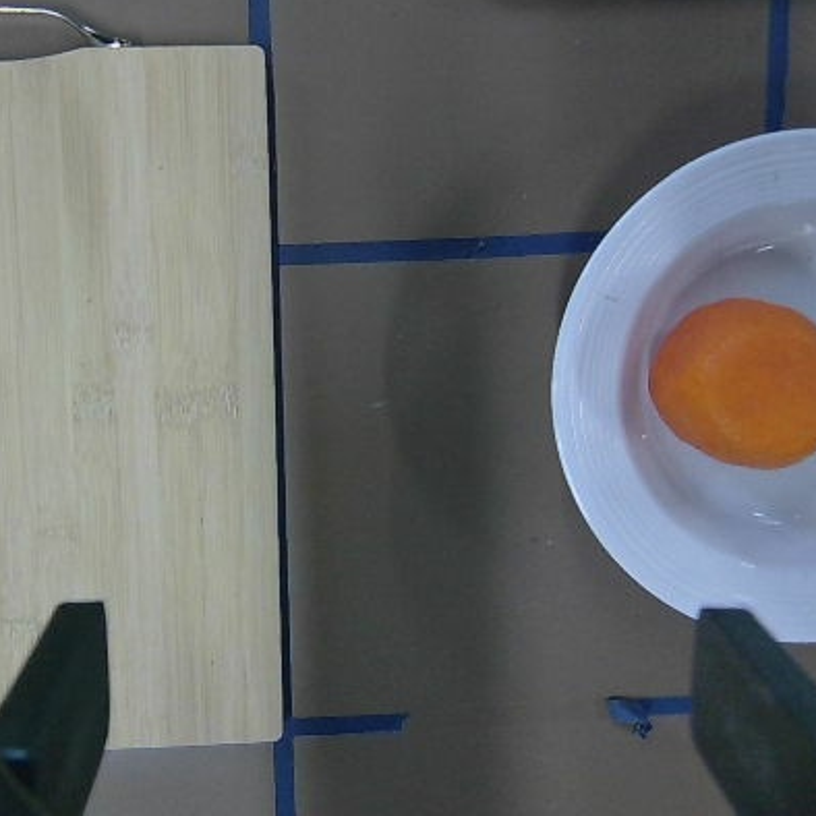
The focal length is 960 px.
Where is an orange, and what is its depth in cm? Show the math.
Position in the image: (746, 380)
Edge pixels: (713, 456), (787, 308)
Size in pixels = sqrt((787 - 713)**2 + (456 - 308)**2) = 165 px
True size ~ 7.2 cm
Distance = focal length * true size / size in pixels = 960 * 7.2 / 165 = 41.9 cm
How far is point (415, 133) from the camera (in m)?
0.441
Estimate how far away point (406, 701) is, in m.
0.481
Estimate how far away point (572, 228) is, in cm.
45.4
